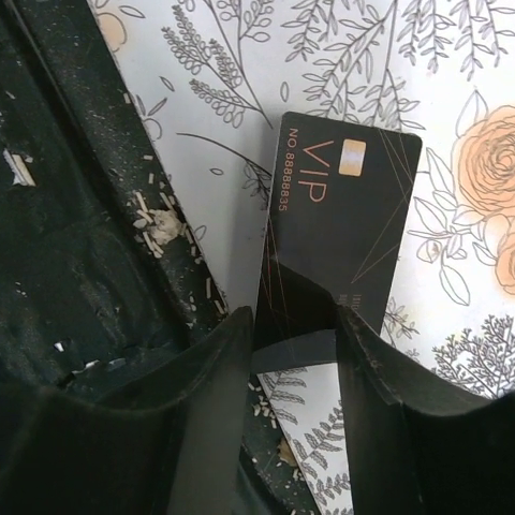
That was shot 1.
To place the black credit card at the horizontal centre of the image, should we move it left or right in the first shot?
Left.
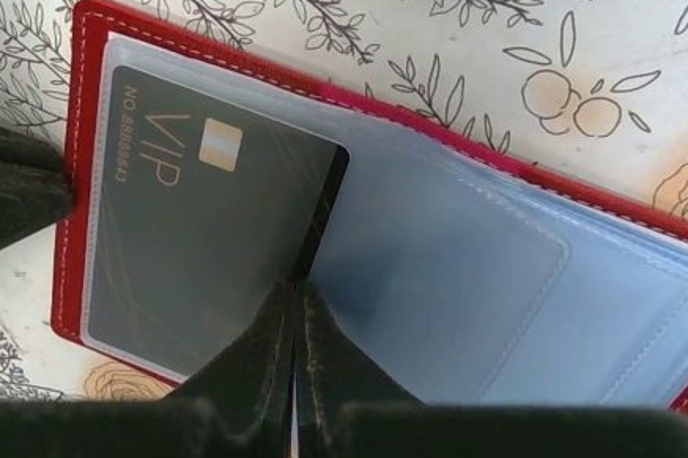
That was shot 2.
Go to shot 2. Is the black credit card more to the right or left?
Left.
